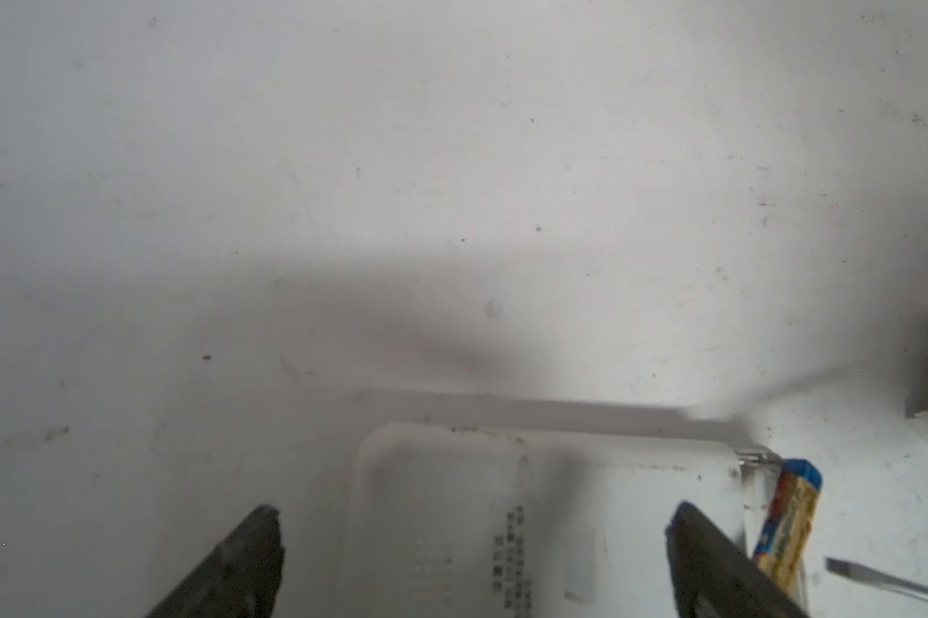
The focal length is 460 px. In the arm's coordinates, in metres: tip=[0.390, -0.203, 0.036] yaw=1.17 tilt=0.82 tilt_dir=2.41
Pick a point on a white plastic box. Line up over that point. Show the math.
White plastic box: pixel (429, 570)
Spot straight below the gripper: (452, 517)
Offset right in the picture ≈ -0.006 m
Offset up in the picture ≈ -0.009 m
Picture right, in the arm's axes = (cos(yaw), sin(yaw)) = (cos(1.17), sin(1.17)) = (0.390, 0.921)
Picture up, in the arm's axes = (-sin(yaw), cos(yaw)) = (-0.921, 0.390)
Move = offset right × picture right + offset up × picture up = -0.006 × (0.390, 0.921) + (-0.009) × (-0.921, 0.390) = (0.006, -0.009) m
New position = tip + move = (0.390, -0.203) + (0.006, -0.009) = (0.396, -0.212) m
Distance to move = √(0.006² + (-0.009)²) = 0.011 m
Already lined up (within 0.02 m)? 0.011 < 0.02, so yes
